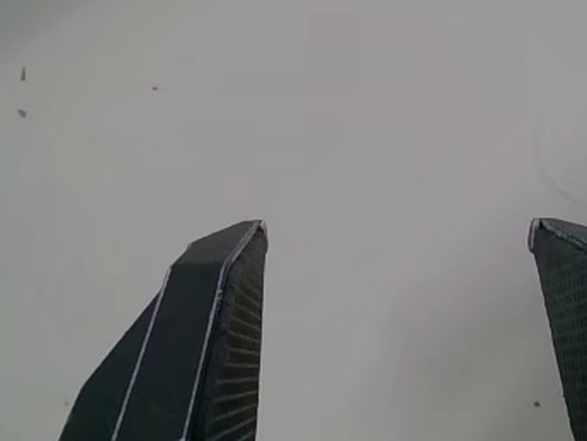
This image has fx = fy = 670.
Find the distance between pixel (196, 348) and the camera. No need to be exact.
about 7 cm
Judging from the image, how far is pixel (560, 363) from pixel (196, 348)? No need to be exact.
about 5 cm
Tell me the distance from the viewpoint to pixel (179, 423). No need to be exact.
about 6 cm
